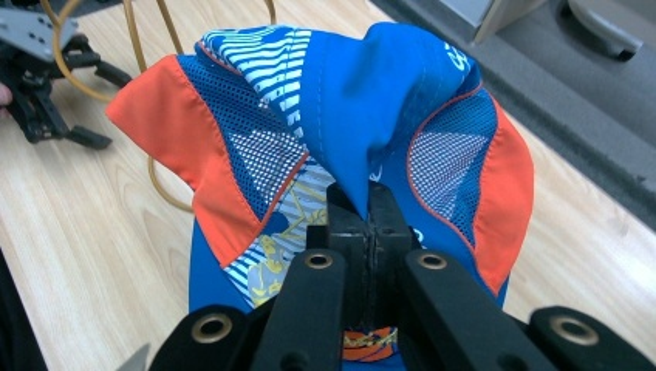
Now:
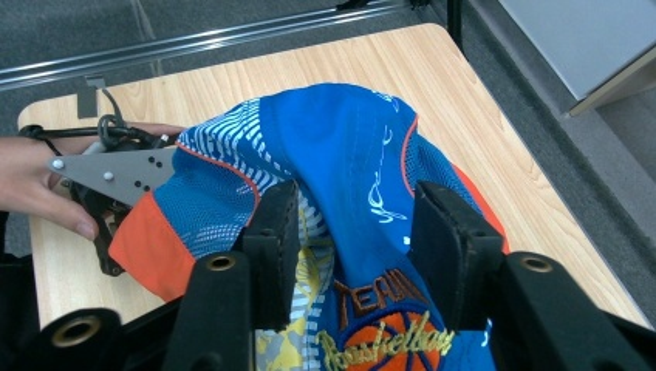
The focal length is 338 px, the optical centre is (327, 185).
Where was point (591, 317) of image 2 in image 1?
on the gripper
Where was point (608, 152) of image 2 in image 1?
[515, 65]
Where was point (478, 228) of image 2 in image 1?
on the gripper
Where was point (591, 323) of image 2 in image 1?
on the gripper
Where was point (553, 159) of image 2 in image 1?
hidden
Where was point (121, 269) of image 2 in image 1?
[44, 135]
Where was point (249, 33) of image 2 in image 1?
hidden
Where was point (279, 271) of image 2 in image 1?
on the gripper
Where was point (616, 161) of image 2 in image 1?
[524, 71]
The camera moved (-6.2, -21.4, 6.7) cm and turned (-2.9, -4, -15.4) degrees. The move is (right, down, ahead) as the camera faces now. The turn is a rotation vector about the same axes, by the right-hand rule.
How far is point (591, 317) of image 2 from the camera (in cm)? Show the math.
Same point in image 1: it moves with the camera, so can't triangulate
Depth by eye ≈ 5.2 cm
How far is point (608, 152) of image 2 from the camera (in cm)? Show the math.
Same point in image 1: (515, 65)
Lens distortion: small
With the camera's turn undone = (515, 65) rotated by (2.9, 4, 15.4) degrees = (580, 101)
Disparity in y = 101 - 152 = -51 px
Pixels from centre = 101 - 185 = -84 px
Depth = (focal length × move down - pixels from centre × move ahead) / disparity = (338 × (-21.4) - (-84) × 6.7) / (-51) = (-7233.2 - (-562.8)) / (-51) = -6670.4 / (-51) = 130.8 cm
